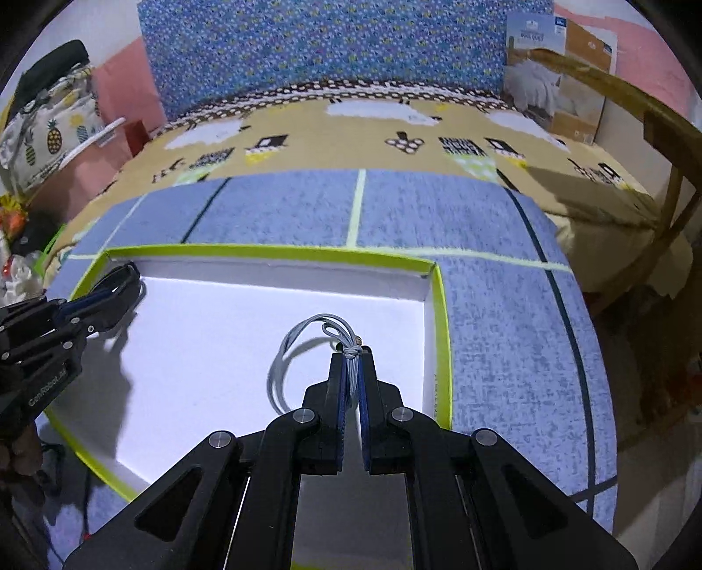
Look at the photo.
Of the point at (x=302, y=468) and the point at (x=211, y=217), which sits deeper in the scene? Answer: the point at (x=211, y=217)
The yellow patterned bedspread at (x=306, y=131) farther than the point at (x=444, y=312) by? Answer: about 43.6 centimetres
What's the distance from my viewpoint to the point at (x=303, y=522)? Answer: about 8.7 centimetres
